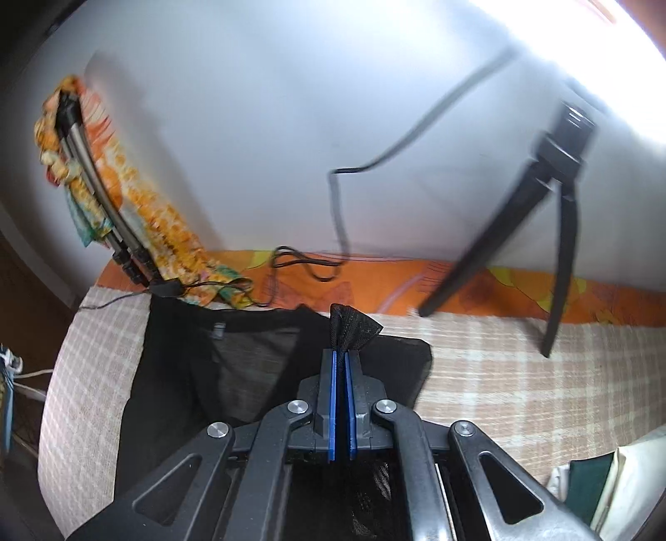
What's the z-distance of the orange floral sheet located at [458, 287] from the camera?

18.3 cm

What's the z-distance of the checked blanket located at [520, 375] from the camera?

16.5 cm

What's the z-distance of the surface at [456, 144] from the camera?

15.3 cm

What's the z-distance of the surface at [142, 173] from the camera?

21.6 cm

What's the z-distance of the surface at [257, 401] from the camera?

19.1 cm

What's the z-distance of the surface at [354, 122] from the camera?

16.0 cm

